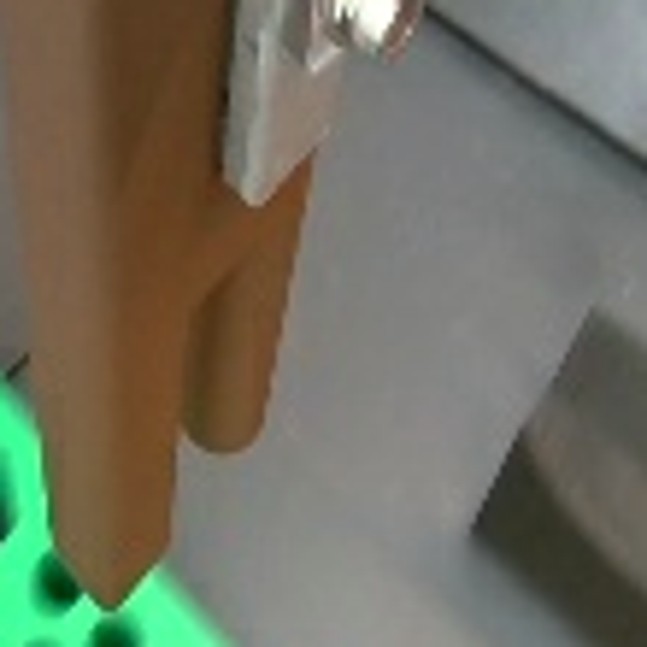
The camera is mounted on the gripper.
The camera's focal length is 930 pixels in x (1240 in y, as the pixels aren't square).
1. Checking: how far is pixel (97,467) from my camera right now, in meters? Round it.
0.18
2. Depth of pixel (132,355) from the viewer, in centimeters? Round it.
16
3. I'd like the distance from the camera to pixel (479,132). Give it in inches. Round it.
23
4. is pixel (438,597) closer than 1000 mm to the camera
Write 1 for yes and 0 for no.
1
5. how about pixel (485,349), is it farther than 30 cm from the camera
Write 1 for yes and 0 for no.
1
